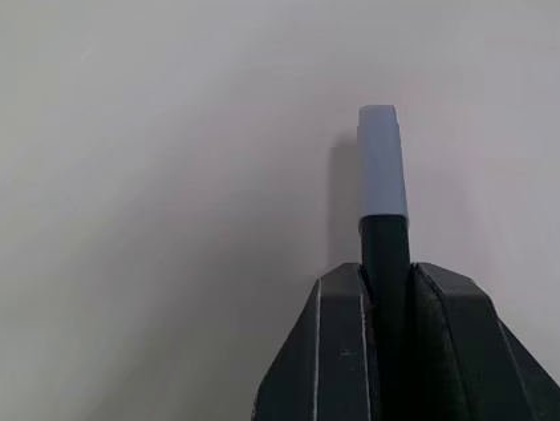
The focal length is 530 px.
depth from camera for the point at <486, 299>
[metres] Around 0.071 m.
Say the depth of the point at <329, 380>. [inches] Around 2.4 in.
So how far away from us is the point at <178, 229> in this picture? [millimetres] Around 118 mm.
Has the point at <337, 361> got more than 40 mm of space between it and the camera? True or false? True.
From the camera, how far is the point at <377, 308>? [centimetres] Around 8.5 cm.
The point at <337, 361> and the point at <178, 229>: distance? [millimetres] Around 64 mm.
